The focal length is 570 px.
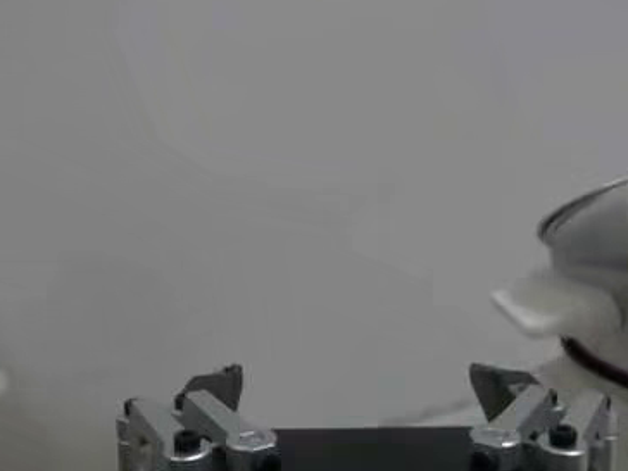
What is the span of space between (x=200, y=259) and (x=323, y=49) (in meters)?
0.27

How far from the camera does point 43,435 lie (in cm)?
68.6

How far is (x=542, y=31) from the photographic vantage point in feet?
1.92

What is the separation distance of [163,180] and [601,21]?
1.627 ft

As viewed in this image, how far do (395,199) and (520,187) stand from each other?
13.4 centimetres

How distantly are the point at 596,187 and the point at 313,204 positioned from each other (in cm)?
30.4

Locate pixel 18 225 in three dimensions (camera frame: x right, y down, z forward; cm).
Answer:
(-34.1, -1.2, 65.9)

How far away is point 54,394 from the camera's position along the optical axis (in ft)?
2.23

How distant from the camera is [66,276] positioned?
0.66 meters

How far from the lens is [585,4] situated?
1.892ft

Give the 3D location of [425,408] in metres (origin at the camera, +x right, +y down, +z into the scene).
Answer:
(0.128, 0.197, 0.643)

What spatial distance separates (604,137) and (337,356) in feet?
1.23

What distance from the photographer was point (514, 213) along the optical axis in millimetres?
609

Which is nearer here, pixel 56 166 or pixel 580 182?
pixel 580 182

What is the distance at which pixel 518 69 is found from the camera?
1.936 ft

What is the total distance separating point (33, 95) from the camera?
639mm

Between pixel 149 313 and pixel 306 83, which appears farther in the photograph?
pixel 149 313

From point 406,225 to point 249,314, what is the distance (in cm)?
20.4

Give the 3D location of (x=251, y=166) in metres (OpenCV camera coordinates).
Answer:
(-0.069, -0.076, 0.627)

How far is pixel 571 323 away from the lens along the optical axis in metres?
0.28
